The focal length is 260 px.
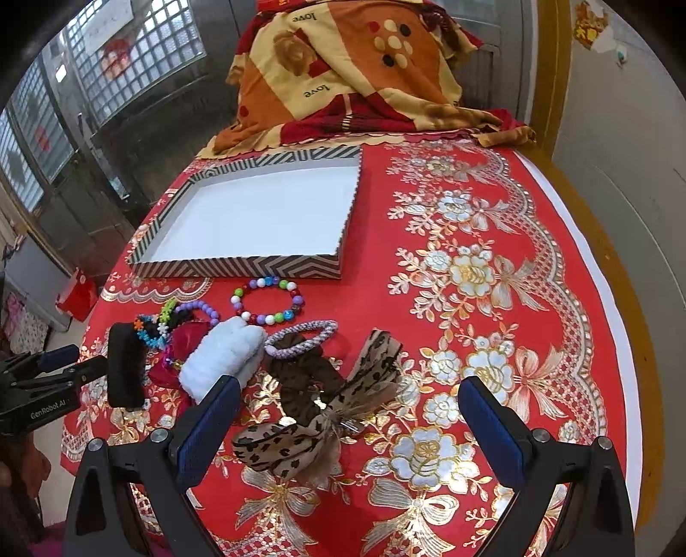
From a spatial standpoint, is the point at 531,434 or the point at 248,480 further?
the point at 248,480

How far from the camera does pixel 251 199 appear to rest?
365 millimetres

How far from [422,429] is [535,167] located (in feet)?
1.530

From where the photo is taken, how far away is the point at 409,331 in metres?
0.223

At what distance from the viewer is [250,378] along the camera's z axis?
0.209 metres

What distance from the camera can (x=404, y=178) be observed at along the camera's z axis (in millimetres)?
346

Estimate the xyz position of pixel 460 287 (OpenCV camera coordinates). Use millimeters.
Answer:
(111, -16, 239)

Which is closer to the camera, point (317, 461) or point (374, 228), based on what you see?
point (317, 461)

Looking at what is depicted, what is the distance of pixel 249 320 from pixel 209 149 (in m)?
0.566

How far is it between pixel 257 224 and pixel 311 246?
9.8 centimetres

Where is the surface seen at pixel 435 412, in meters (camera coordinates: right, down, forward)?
(0.069, 0.084, 0.183)

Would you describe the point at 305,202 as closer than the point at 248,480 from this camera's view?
No

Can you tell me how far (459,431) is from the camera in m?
0.172

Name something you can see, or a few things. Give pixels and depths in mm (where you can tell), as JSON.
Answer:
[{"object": "red bench cloth", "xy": [493, 266], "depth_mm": 246}, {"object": "multicoloured bead bracelet", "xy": [267, 301]}, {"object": "lilac hair tie", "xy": [300, 337]}, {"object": "leopard-print bow", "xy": [326, 420], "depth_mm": 174}, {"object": "brown scrunchie", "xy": [300, 377], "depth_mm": 191}]

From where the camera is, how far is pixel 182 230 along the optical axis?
35.8 cm

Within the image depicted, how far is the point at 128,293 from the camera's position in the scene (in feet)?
1.015

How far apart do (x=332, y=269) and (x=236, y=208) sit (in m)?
0.220

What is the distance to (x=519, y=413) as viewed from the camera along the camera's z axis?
168 mm
